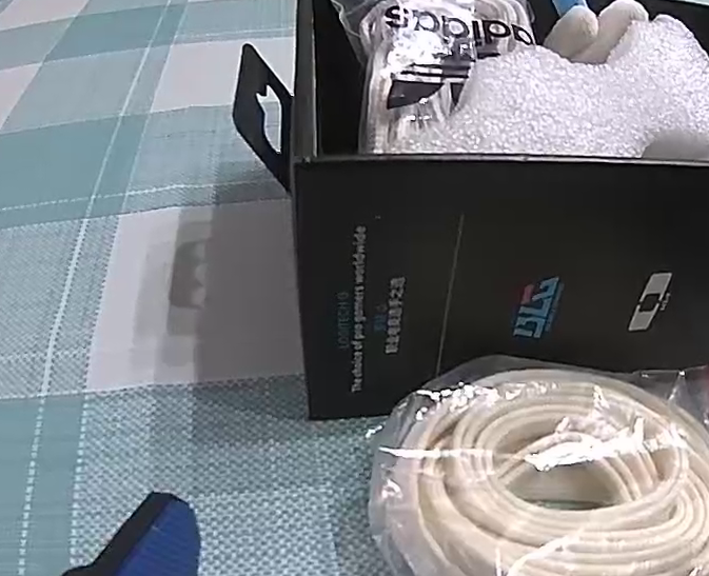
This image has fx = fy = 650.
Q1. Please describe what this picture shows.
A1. An open black box with foam and a plastic packet inside sits on a teal and white checked cloth, with a bagged cream coil in front of it.

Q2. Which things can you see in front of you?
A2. I can see an open black box, white foam, a clear packet printed with adidas, a cream coil in a clear bag and a checked cloth.

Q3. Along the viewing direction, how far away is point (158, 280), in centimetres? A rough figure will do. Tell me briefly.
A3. The picture puts point (158, 280) at a depth of 19 cm.

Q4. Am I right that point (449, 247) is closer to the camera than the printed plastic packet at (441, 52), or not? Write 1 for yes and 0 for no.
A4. 1

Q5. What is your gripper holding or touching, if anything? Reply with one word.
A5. Nothing

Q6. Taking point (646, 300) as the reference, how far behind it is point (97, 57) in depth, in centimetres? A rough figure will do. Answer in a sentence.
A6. How much farther point (97, 57) is than point (646, 300) from the camera: 18 cm.

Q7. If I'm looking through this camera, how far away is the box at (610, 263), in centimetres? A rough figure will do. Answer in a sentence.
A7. As far as I can tell, the box at (610, 263) is 13 cm from the camera.

